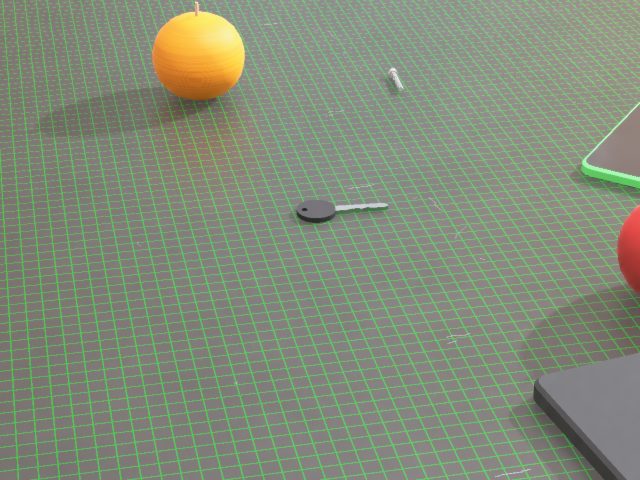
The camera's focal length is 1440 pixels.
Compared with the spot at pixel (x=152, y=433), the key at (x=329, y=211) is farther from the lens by 19.3 centimeters.
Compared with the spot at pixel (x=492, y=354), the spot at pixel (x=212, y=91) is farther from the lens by 26.6 centimeters.
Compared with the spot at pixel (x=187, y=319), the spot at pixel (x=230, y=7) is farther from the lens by 42.9 centimeters.
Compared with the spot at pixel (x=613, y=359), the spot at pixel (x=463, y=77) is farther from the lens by 35.2 centimeters.
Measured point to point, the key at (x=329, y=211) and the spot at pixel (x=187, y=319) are 14.4 centimeters apart.
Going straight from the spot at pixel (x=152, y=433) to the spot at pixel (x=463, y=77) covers 48.4 centimeters.
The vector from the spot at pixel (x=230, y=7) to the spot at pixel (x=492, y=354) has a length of 55.1 centimeters.
